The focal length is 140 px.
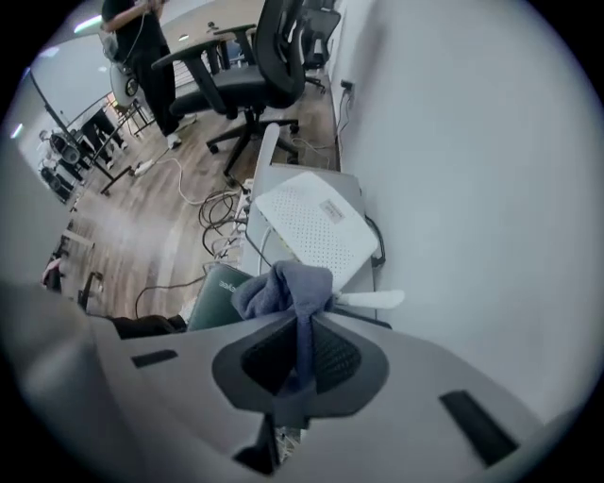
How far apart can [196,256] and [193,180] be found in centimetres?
50.9

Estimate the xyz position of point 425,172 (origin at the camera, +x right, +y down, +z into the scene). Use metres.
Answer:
(0.181, -0.104, 0.165)

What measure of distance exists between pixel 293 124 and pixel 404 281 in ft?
3.709

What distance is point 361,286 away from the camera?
0.218 meters

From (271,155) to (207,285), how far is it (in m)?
0.184

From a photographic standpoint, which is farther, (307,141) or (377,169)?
(307,141)

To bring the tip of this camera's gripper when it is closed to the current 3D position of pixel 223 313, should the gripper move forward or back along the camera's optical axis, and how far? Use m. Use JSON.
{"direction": "forward", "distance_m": 0.032}

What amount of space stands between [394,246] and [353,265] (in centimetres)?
11.8

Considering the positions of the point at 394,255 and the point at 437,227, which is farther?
the point at 394,255

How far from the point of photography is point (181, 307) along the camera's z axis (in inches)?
19.33

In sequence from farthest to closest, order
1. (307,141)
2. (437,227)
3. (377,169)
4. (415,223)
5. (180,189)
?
(307,141) → (180,189) → (377,169) → (415,223) → (437,227)

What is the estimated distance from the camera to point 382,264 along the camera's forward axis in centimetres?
27.9

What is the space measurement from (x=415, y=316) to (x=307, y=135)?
1.160 meters

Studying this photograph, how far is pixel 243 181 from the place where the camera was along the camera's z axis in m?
0.726

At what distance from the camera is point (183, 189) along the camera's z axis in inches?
27.47

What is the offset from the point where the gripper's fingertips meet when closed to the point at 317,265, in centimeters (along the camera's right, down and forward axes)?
(2.3, -2.1, 7.8)

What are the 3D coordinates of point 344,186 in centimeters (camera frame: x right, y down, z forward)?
(8.3, -11.5, 28.3)

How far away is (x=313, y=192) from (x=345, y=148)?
1.818 ft

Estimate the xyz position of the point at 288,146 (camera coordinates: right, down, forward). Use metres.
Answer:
(-0.093, -0.521, 0.702)

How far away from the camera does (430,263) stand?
0.155 metres

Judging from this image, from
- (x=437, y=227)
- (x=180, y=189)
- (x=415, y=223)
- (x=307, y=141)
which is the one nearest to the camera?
(x=437, y=227)

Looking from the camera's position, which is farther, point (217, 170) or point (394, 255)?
point (217, 170)

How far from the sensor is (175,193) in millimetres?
683

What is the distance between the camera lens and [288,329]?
83 millimetres

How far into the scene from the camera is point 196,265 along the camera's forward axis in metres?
0.563

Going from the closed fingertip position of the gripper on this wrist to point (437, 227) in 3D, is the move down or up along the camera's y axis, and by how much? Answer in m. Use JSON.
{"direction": "up", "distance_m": 0.070}

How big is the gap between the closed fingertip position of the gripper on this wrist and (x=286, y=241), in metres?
0.102
